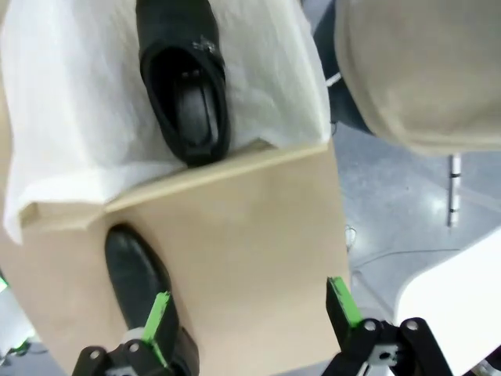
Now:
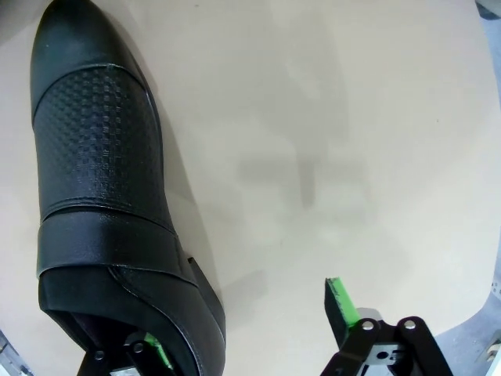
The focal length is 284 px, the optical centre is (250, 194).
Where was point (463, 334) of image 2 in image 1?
hidden
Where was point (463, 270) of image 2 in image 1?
[325, 333]
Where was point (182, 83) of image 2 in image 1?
[178, 265]
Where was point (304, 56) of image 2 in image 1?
[230, 255]
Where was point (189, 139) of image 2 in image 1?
[182, 286]
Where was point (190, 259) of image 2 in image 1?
[183, 329]
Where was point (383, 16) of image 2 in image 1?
[271, 232]
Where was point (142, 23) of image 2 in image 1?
[156, 236]
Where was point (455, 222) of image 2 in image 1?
[313, 313]
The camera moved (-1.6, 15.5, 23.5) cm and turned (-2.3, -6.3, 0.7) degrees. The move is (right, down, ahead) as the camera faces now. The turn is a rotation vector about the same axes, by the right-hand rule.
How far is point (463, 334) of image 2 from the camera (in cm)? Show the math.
In image 1: hidden, so can't triangulate
Depth by eye ≈ 133.7 cm
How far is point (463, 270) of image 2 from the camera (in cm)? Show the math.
In image 1: (325, 333)
Lens distortion: too large to triangulate
Depth by eye ≈ 20.6 cm
